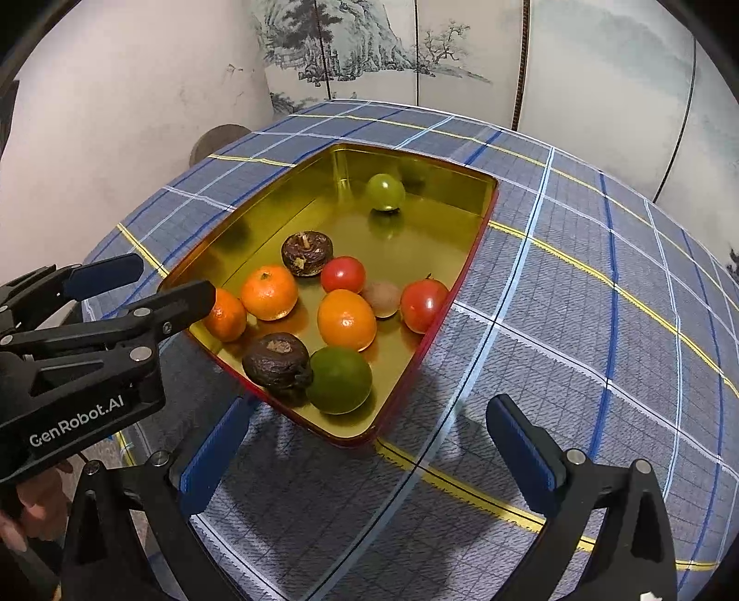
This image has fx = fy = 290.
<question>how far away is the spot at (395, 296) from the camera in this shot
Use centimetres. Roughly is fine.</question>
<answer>Looks like 18 centimetres.</answer>
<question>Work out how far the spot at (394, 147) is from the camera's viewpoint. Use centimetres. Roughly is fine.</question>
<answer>Close to 35 centimetres.</answer>
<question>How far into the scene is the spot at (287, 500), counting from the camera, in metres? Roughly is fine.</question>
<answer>Approximately 0.13 metres.</answer>
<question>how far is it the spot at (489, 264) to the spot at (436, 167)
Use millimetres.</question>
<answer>Roughly 103 millimetres.</answer>
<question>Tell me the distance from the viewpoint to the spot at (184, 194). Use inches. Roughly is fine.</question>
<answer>It's about 14 inches away.</answer>
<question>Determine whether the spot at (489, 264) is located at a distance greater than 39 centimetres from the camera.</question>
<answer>No.</answer>
